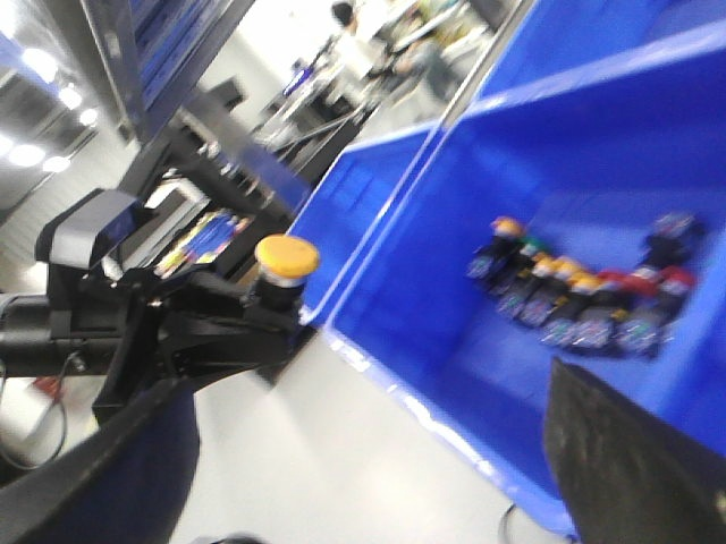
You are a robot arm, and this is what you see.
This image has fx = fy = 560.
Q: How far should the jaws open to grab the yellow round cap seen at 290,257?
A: 3.7 cm.
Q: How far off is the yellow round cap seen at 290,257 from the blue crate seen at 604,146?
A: 37.7 cm.
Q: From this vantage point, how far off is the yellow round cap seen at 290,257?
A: 32.5 cm.
